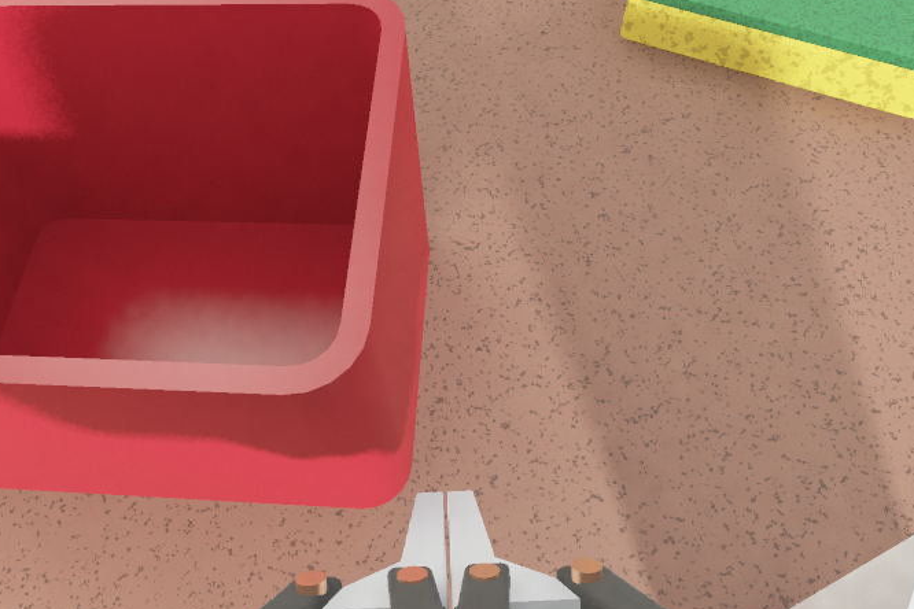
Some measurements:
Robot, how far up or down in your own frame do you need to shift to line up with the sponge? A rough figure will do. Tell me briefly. Looks like 0.13 metres up.
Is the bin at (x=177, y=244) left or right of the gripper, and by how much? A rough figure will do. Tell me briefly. 0.09 metres left.
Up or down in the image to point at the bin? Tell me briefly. Up, in the image.
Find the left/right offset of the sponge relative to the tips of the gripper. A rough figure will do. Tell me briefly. Maybe 0.12 metres right.
